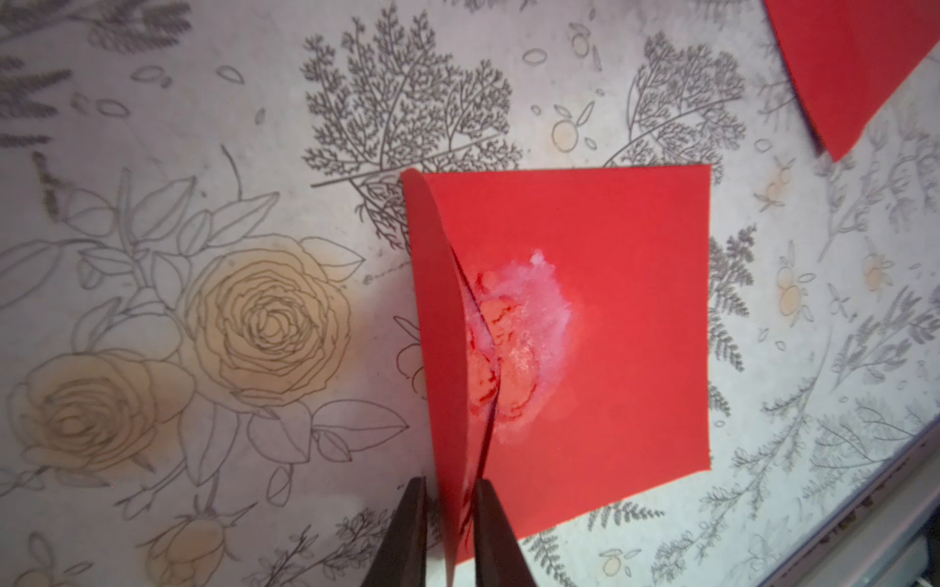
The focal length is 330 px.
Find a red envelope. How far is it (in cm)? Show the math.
Location: (559, 261)
Opposite edges: (555, 170), (595, 508)
Apparent size = √((595 − 555)² + (508 − 170)²) = 340 px
Physical size ≈ 10.8 cm
Depth = focal length × physical size / apparent size = 330 × 10.8 / 340 = 10.5 cm
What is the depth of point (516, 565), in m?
0.06
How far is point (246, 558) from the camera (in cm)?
8.5
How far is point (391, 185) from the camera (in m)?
0.09
